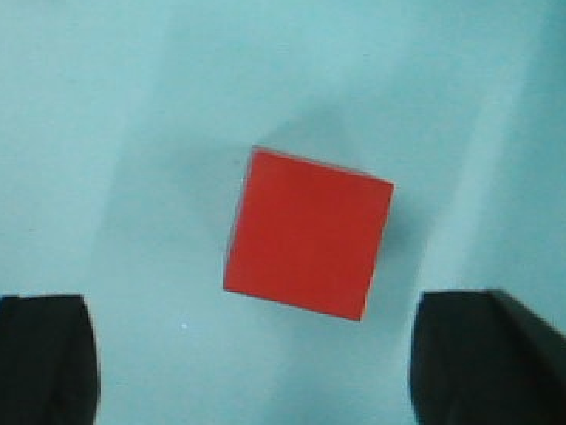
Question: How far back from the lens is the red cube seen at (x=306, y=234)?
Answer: Close to 0.182m.

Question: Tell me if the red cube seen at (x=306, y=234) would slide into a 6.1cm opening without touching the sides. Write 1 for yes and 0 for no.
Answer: 1

